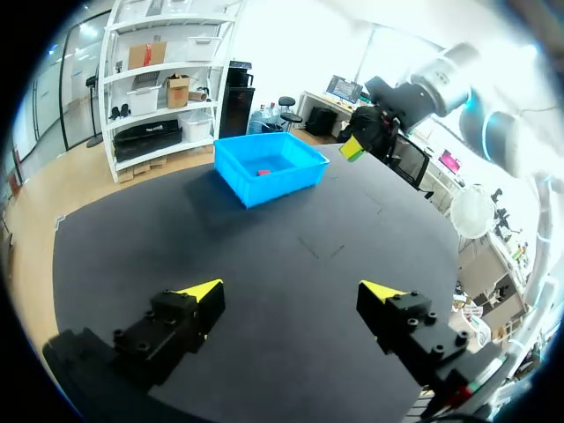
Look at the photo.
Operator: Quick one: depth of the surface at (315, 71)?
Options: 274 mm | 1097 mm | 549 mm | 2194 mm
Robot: 2194 mm
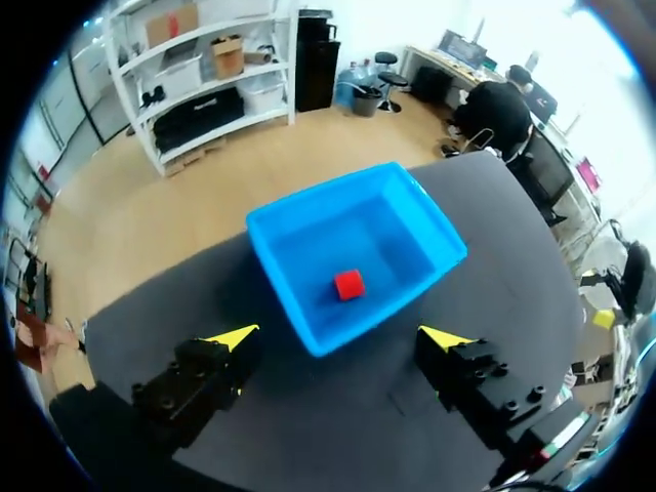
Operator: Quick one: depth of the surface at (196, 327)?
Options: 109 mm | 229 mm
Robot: 229 mm
